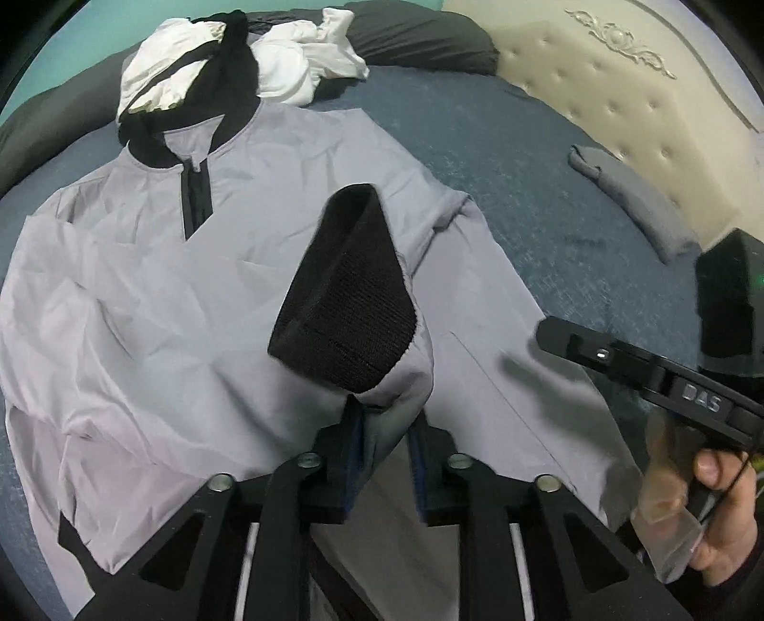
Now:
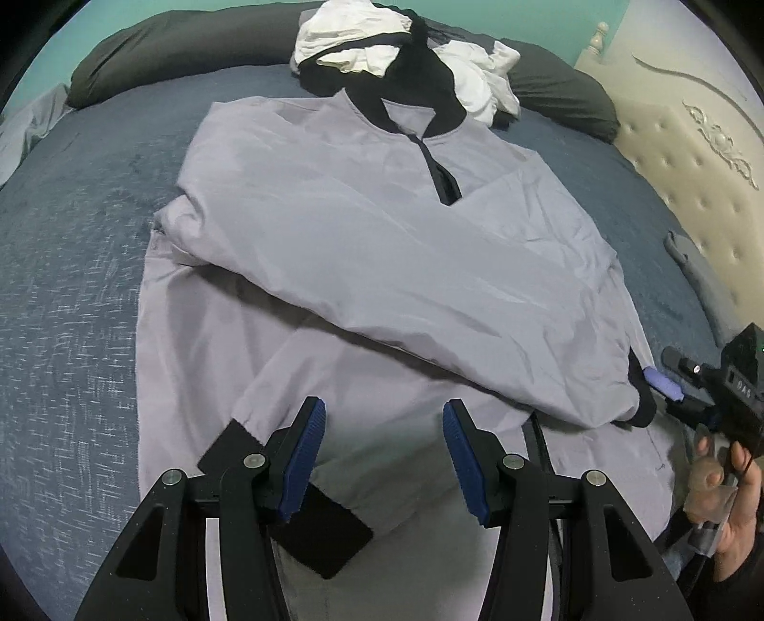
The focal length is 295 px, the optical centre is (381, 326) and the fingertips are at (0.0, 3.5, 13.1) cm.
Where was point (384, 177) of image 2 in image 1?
[134, 238]
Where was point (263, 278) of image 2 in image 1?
[24, 406]
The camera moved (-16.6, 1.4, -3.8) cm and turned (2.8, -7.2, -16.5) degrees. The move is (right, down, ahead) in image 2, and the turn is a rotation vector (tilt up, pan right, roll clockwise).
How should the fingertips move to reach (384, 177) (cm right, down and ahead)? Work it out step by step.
Match in image 1: (134, 238)
Lens distortion: too large to triangulate
Depth ≈ 24.9 cm
Right of the camera ≈ 0.2 cm
Down from the camera ≈ -13.8 cm
Offset = (right, down, depth) − fingertips = (0.2, -13.8, 24.9) − (0.0, 3.5, 13.1) = (0.2, -17.3, 11.8) cm
Between the fingers? no
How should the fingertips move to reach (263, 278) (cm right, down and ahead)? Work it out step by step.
Match in image 1: (24, 406)
Lens distortion: too large to triangulate
Depth ≈ 14.4 cm
Right of the camera ≈ -6.1 cm
Down from the camera ≈ -2.5 cm
Offset = (right, down, depth) − fingertips = (-6.1, -2.5, 14.4) − (0.0, 3.5, 13.1) = (-6.1, -6.0, 1.3) cm
Between the fingers? no
